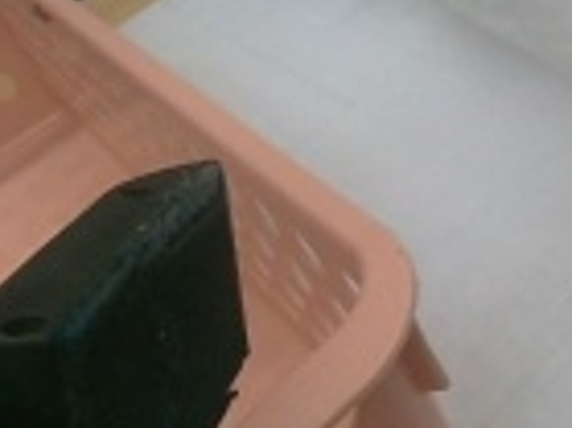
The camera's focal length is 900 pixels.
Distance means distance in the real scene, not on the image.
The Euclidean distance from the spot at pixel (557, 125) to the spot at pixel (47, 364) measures 8.1 in.
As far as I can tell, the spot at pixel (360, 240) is 5.0 in from the camera.
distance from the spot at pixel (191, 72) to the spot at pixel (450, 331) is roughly 7.2 in
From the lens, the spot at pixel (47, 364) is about 3.0 in away.
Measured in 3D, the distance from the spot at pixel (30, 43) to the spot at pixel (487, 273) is 7.1 in.
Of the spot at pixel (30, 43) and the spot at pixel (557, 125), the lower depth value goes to the spot at pixel (557, 125).
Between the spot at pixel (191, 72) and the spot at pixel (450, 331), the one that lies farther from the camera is the spot at pixel (191, 72).
